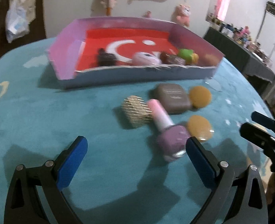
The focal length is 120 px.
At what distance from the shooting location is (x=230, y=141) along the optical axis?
0.477ft

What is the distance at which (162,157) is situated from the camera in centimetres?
12.4

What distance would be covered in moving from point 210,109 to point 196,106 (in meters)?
0.04

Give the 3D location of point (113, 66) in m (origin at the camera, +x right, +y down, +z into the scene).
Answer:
(-0.029, -0.056, 0.143)

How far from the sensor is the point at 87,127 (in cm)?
13.3

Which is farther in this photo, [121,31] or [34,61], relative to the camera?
[121,31]

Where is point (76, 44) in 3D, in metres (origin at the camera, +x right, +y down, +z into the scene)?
(-0.151, -0.164, 0.243)

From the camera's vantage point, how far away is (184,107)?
0.16 m

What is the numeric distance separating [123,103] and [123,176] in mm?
80

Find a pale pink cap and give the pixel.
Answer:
[160, 114]

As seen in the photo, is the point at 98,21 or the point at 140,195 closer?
the point at 140,195

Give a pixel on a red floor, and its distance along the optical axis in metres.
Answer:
(92, 48), 0.250 metres

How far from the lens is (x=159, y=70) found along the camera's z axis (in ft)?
0.56

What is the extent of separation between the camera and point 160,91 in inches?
6.38

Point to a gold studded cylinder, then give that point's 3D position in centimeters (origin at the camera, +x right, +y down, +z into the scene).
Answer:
(136, 111), at (-0.1, 0.0, 13.3)

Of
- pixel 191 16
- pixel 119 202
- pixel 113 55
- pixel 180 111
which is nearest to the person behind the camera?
pixel 119 202

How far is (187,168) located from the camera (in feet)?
0.39

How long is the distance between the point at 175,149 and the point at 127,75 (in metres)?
0.12

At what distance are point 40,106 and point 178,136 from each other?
18.5 cm

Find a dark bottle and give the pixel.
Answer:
[106, 58]

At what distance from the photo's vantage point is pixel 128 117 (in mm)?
137
